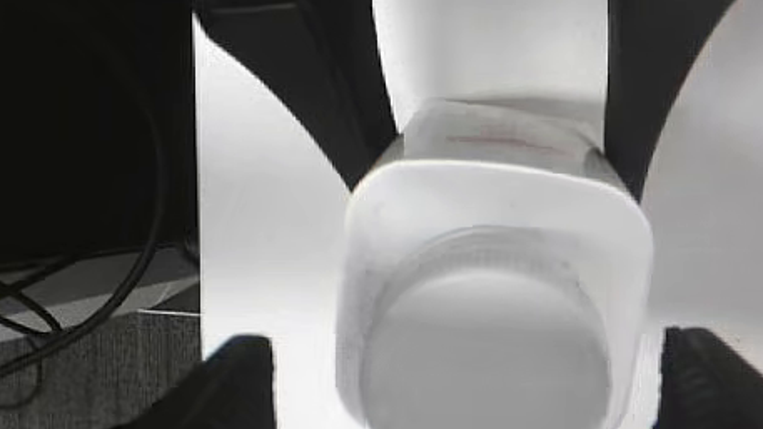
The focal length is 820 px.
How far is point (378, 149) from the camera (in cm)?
17.7
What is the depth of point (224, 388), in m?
0.10
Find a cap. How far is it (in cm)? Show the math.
Position in the image: (481, 378)
Opposite edges: (363, 361), (608, 361)
Apparent size = 608 - 363 = 245 px
Real size ≈ 3.7 cm
Depth = focal length * real size / apparent size = 820 * 3.7 / 245 = 12.4 cm
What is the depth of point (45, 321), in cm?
58.7
